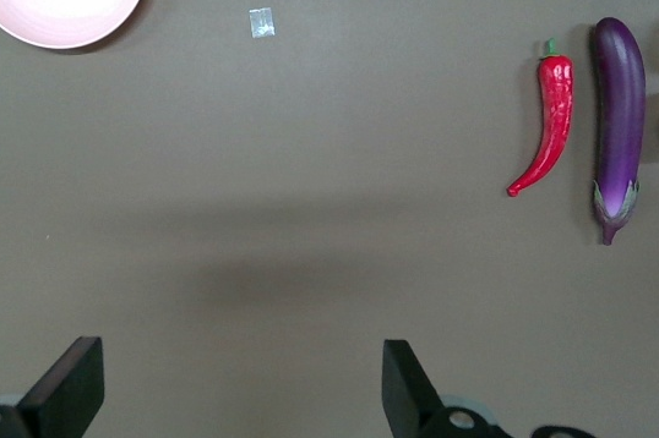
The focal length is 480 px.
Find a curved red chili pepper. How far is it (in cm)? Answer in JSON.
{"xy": [555, 71], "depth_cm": 50.3}
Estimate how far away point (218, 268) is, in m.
0.558
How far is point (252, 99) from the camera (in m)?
0.532
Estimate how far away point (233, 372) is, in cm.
57.6
